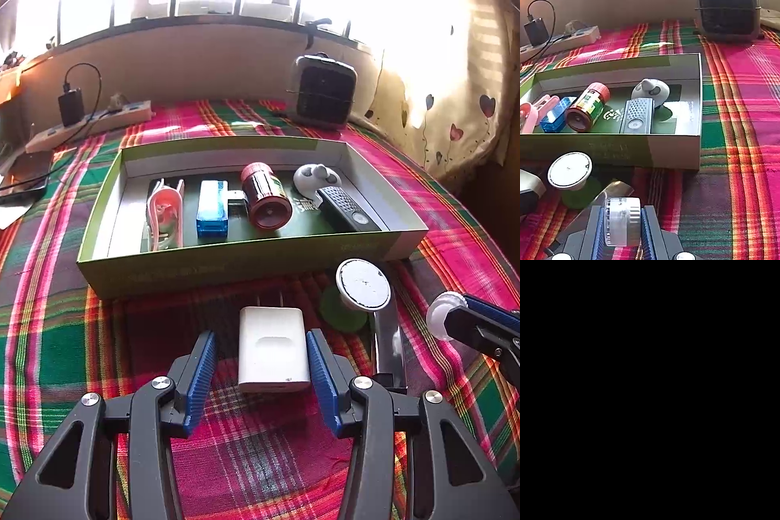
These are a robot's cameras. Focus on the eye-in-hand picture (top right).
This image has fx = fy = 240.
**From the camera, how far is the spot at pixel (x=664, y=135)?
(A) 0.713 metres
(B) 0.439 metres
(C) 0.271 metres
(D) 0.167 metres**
(D)

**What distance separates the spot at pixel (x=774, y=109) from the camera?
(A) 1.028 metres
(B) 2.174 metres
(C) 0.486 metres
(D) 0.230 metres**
(D)

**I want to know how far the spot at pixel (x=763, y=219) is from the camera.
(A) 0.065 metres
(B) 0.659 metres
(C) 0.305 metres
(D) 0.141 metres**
(D)

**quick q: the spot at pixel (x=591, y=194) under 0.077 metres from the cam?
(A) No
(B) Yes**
(A)

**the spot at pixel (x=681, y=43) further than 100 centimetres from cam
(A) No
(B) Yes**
(A)

